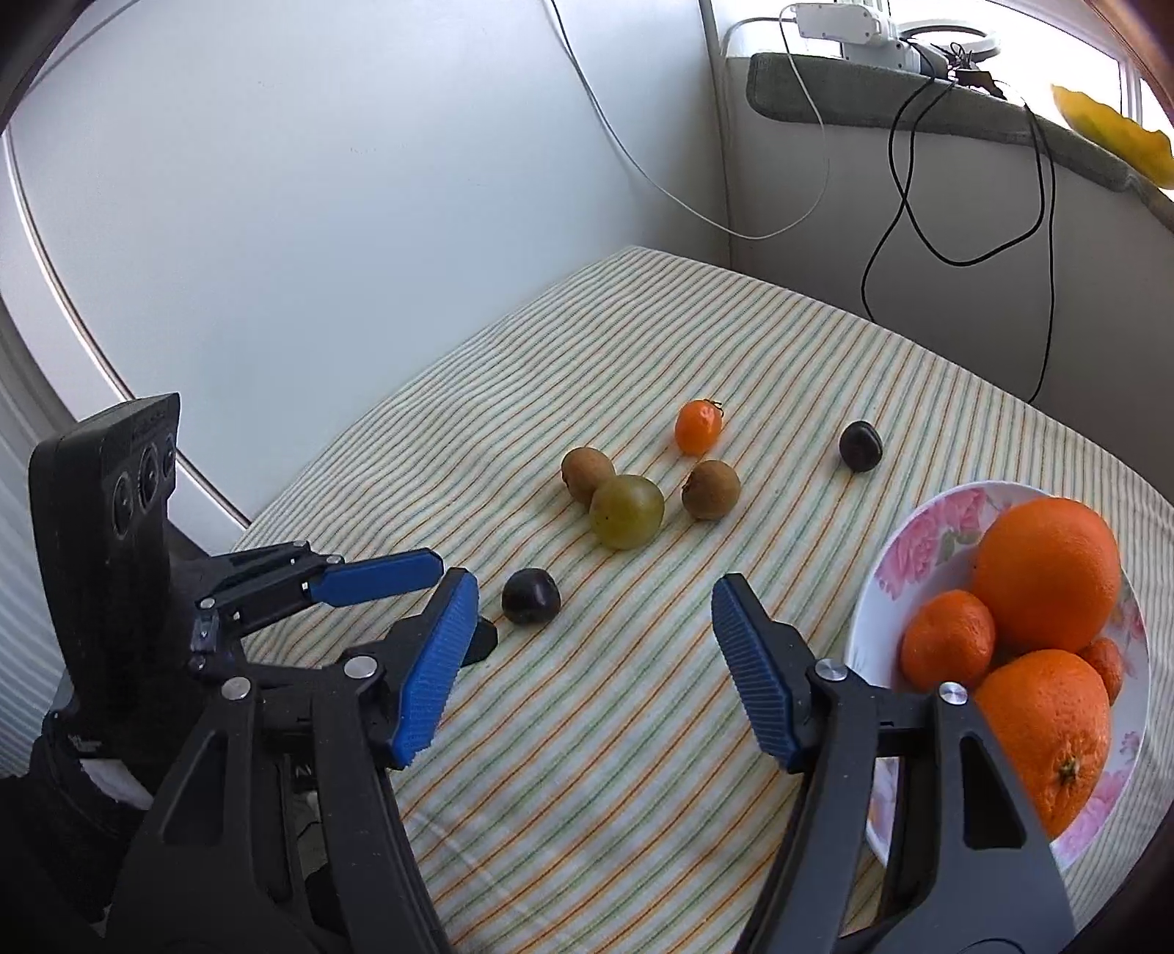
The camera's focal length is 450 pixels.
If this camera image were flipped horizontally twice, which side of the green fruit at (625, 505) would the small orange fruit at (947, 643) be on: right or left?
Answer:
right
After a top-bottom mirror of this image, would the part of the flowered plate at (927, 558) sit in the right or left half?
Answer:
right
